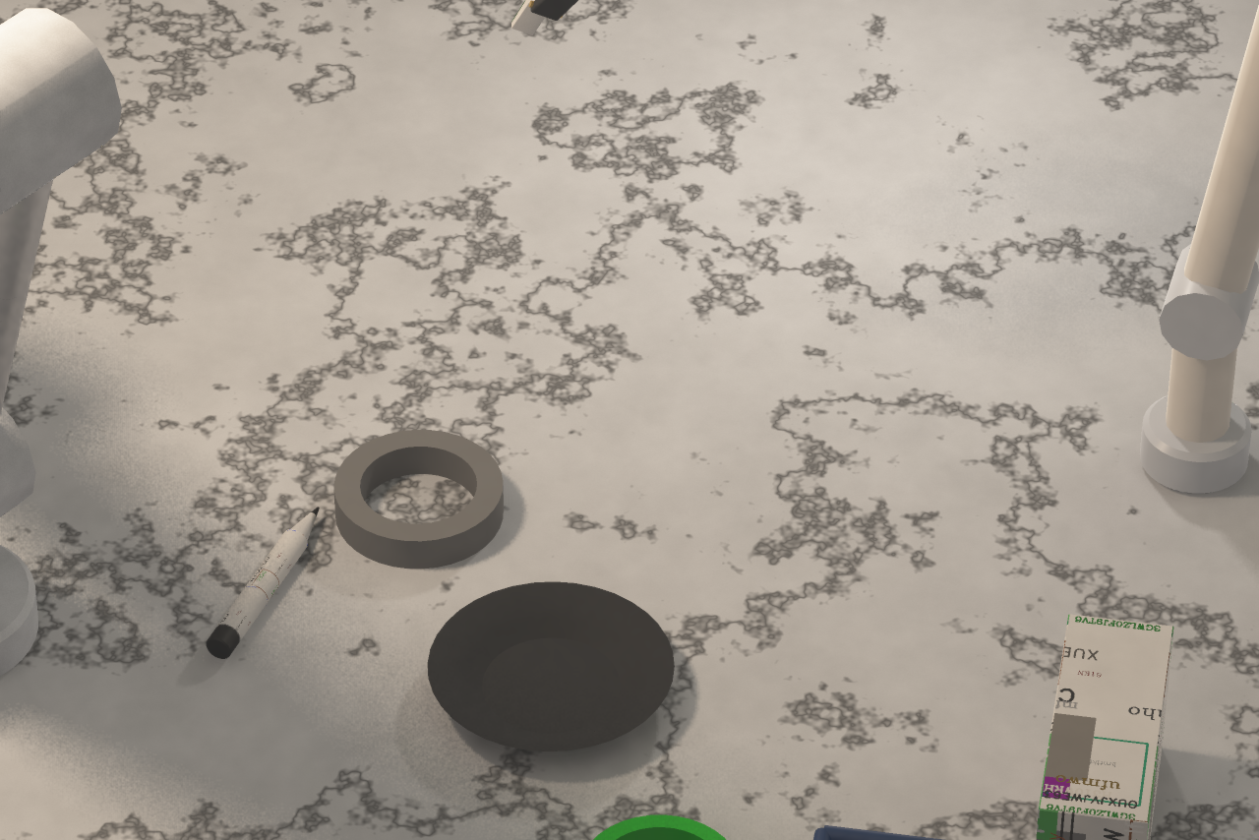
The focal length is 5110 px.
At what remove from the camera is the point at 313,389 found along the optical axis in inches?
134.82

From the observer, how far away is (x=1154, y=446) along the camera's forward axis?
131.31 inches

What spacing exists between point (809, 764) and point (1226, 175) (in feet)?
1.480

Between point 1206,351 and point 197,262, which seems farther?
point 197,262

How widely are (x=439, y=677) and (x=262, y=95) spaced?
2.108ft

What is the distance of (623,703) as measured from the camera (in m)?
3.184

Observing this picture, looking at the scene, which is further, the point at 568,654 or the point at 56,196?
the point at 56,196

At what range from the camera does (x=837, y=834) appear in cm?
287.5

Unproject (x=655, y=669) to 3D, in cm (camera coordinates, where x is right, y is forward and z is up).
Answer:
(1.6, 319.5, -15.6)

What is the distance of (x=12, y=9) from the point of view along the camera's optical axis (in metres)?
3.751

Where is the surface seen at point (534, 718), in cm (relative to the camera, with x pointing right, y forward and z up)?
(-5.9, 317.8, -18.6)

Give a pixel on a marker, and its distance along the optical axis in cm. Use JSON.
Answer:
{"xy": [261, 588], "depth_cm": 325.0}

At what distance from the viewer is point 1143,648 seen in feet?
10.112

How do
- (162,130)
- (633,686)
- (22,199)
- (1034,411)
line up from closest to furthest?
(22,199) < (633,686) < (1034,411) < (162,130)

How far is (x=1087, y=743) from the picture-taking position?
9.909 ft

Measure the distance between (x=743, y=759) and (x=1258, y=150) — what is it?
1.623 ft

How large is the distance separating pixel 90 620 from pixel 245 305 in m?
0.326

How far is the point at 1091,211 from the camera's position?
357.2 centimetres
